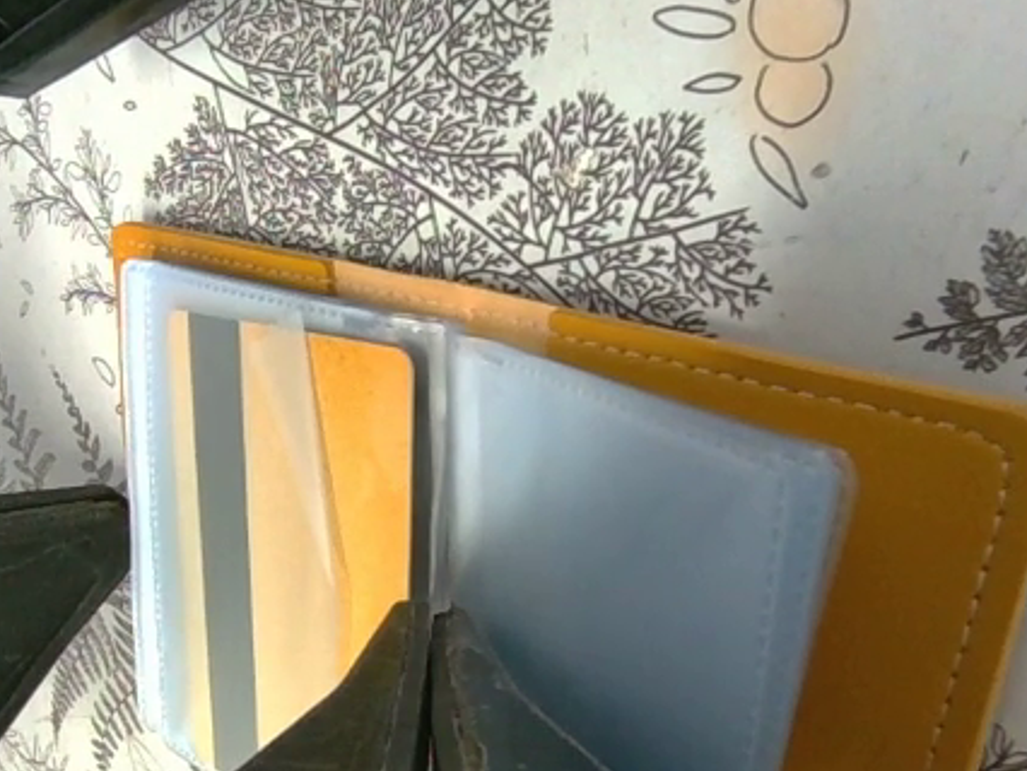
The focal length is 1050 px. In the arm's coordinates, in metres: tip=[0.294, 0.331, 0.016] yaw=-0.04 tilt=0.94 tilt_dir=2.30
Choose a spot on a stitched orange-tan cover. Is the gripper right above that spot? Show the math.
Stitched orange-tan cover: pixel (955, 454)
Going straight down, the gripper lands at: (479, 612)
Error right in the image ≈ 0.065 m
Error up in the image ≈ 0.034 m
Image right, in the arm's axes = (cos(yaw), sin(yaw)) = (cos(-0.04), sin(-0.04)) = (0.999, -0.040)
Image up, in the arm's axes = (-sin(yaw), cos(yaw)) = (0.040, 0.999)
Move = error right × image right + error up × image up = 0.065 × (0.999, -0.040) + 0.034 × (0.040, 0.999) = (0.066, 0.031) m
New position = tip + move = (0.294, 0.331) + (0.066, 0.031) = (0.360, 0.362) m
Distance to move = √(0.066² + 0.031²) = 0.073 m
Lined up (within 0.02 m)? 0.073 ≥ 0.02, so no
